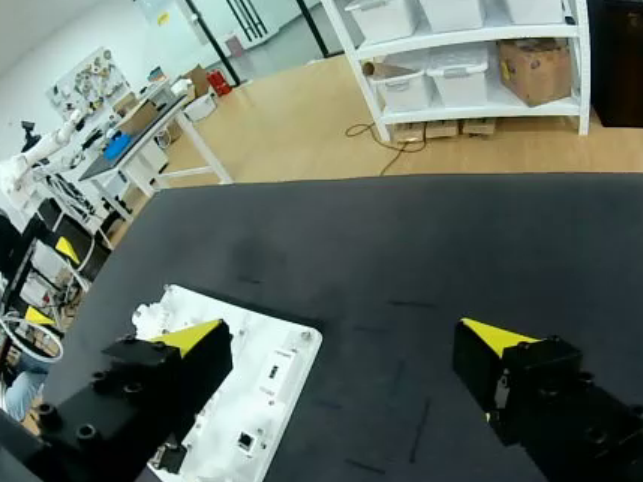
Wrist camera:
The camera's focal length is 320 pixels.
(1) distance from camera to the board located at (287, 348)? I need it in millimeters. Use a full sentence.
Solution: The estimated depth of the board located at (287, 348) from the camera is 316 mm.
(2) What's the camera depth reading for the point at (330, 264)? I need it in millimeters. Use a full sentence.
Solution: The scene depth at the point at (330, 264) is 366 mm.
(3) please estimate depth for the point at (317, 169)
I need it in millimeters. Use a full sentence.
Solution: In this image, the depth of the point at (317, 169) is roughly 1776 mm.
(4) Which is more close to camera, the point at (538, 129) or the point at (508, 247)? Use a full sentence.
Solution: Between the point at (508, 247) and the point at (538, 129), the nearer to the camera turns out to be the point at (508, 247).
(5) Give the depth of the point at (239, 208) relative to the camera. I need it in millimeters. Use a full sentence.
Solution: The range from the camera to the point at (239, 208) is 529 mm.
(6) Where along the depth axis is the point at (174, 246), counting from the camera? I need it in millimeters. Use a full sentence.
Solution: Along the camera's viewing axis, the point at (174, 246) is 555 mm out.
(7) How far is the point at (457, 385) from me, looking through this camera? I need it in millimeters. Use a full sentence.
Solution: The point at (457, 385) appears at a camera distance of 223 mm.
